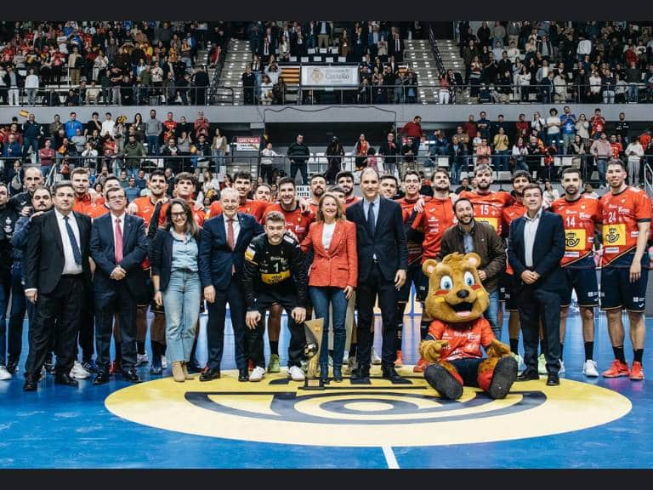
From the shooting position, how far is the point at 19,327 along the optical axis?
843cm

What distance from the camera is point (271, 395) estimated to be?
731cm

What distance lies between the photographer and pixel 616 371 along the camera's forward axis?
8.24 meters

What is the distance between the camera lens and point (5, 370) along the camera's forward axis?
8.26 meters

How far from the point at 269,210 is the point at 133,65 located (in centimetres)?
1800

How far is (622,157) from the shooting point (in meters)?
20.9

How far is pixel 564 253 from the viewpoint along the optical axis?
326 inches

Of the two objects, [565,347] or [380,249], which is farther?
[565,347]

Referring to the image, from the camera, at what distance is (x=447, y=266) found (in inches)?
295

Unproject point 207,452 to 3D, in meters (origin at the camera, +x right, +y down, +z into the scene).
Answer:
(-0.76, 1.33, 5.33)

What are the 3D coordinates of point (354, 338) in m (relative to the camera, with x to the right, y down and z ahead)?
(0.29, 0.98, 8.76)

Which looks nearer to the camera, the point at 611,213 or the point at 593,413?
the point at 593,413

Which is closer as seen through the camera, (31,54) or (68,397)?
(68,397)

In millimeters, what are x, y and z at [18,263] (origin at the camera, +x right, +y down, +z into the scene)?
(-3077, 182, 8320)

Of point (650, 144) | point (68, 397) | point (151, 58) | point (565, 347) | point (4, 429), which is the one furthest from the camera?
point (151, 58)

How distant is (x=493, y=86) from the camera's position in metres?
23.7

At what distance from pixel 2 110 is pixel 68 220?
1779 centimetres

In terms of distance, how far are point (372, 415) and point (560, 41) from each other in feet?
73.0

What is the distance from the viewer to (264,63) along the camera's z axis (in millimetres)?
25203

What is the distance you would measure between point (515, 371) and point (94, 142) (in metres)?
16.5

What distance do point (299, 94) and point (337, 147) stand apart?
3.79 metres

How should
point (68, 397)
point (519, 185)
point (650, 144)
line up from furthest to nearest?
point (650, 144)
point (519, 185)
point (68, 397)

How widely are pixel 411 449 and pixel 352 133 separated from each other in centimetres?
2094
